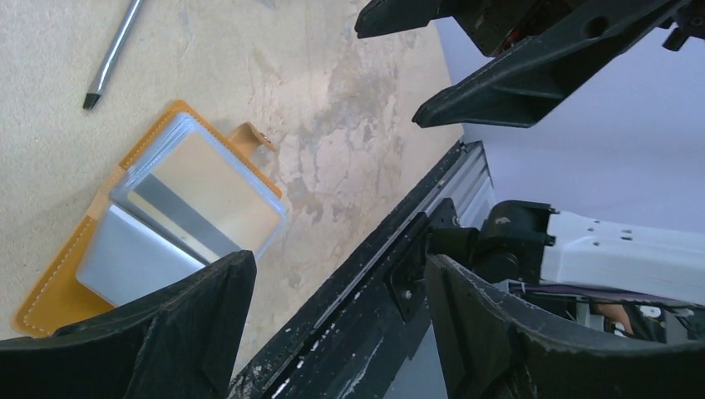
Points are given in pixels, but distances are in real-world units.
Input: How far is it from point (110, 150) over to point (569, 189)? Roughly is fine.
Output: Just about 66 cm.
Input: Give an estimate of the distance between point (152, 120) and point (543, 260). Roughly is fine.
Output: Roughly 35 cm.
Input: How far is point (152, 120) from where the picture was taken? Roughly is fine.
Output: Depth: 22 cm.
Input: Find the depth of point (475, 154). Roughly is fine.
Output: 65 cm, roughly.
